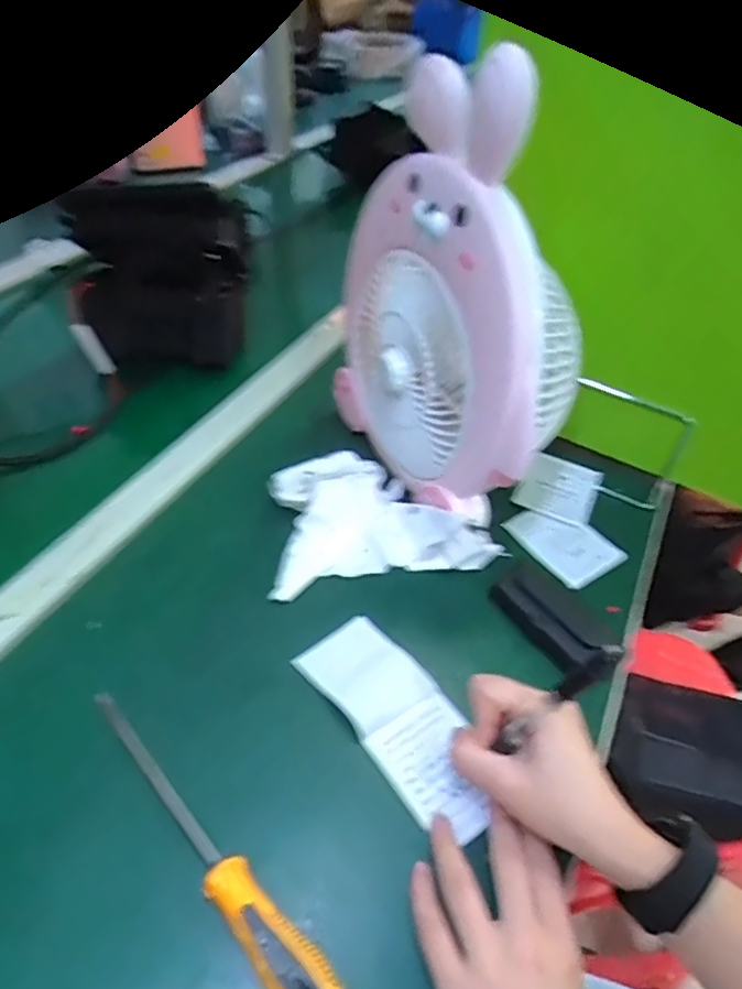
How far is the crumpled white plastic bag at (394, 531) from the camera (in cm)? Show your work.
Opposite edges: (269, 591), (506, 550)
Physical size ≈ 20.6 cm
Size in pixels = √((506 − 269)² + (591 − 550)²) = 241 px
Focal length ≈ 630 px
Distance = focal length × physical size / size in pixels = 630 × 20.6 / 241 = 53.9 cm
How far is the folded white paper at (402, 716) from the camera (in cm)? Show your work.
Opposite edges: (332, 631), (486, 828)
Physical size ≈ 17.0 cm
Size in pixels = √((486 − 332)² + (828 − 631)²) = 250 px
Distance = focal length × physical size / size in pixels = 630 × 17.0 / 250 = 42.8 cm
